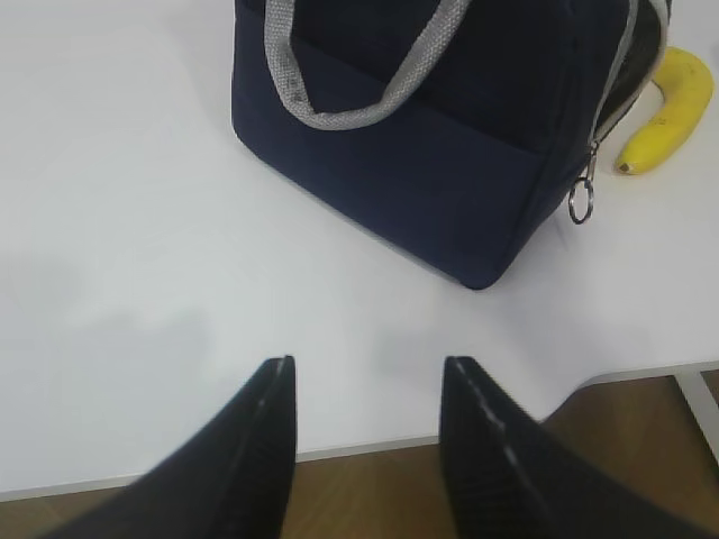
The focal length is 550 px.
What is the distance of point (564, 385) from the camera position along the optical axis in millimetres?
309

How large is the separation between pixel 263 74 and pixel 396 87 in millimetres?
97

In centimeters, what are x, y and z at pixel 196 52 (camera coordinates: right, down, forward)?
(-13.4, -16.4, 45.7)

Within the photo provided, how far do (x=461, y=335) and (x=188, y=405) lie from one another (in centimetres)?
15.5

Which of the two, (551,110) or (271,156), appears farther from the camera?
(271,156)

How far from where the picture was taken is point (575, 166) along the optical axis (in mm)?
306

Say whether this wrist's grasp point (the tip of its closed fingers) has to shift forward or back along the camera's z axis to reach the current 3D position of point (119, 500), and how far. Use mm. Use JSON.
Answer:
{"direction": "back", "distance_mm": 46}

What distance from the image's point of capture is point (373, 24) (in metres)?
0.271

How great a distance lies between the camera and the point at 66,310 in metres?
0.310

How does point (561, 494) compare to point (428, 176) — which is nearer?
point (561, 494)

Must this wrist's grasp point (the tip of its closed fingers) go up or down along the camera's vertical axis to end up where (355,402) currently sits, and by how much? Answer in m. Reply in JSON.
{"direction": "down", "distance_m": 0.048}

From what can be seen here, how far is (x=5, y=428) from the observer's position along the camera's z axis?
0.271 metres

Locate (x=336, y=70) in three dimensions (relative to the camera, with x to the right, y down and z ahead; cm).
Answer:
(-1.2, -9.7, 29.6)

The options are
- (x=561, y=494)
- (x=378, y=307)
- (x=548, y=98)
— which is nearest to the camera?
(x=561, y=494)

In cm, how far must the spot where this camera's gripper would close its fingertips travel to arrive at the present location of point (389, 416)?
17.9

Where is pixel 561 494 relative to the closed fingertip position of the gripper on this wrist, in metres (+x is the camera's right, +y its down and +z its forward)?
(0.025, 0.001, -0.046)

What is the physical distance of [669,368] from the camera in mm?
323

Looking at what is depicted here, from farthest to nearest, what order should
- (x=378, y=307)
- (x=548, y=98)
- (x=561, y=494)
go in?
1. (x=378, y=307)
2. (x=548, y=98)
3. (x=561, y=494)

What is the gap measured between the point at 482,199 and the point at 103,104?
291mm

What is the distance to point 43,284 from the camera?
1.044 ft

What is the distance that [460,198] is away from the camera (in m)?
0.298

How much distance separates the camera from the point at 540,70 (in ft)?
0.763

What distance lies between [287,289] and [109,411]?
11.2 cm

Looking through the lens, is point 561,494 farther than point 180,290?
No

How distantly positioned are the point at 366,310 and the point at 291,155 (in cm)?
11.2

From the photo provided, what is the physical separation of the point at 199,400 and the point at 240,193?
14.3 cm

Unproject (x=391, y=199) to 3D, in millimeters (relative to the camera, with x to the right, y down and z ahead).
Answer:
(19, -31, 327)
